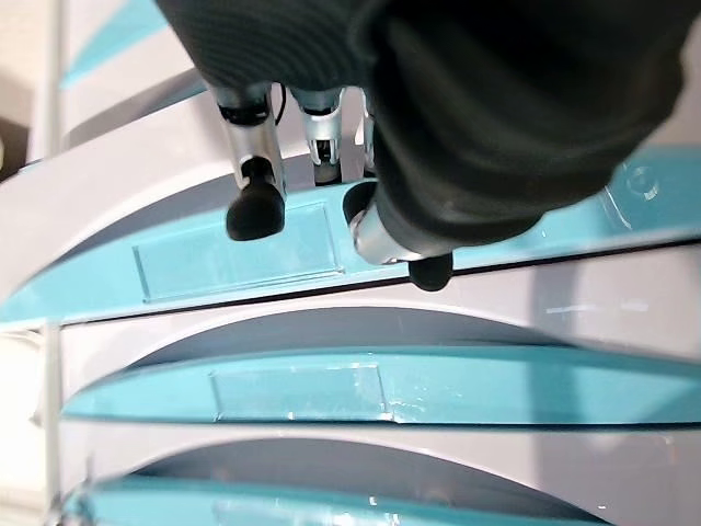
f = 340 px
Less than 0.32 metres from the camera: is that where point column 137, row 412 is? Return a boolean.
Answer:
true
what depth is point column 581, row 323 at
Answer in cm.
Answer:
approx. 13.2 centimetres
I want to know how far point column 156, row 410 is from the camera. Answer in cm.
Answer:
approx. 18.3 centimetres
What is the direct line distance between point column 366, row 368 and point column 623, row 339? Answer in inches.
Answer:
approx. 3.9 inches
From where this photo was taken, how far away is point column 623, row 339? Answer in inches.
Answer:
approx. 5.0 inches
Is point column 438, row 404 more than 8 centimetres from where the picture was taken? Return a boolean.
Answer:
true
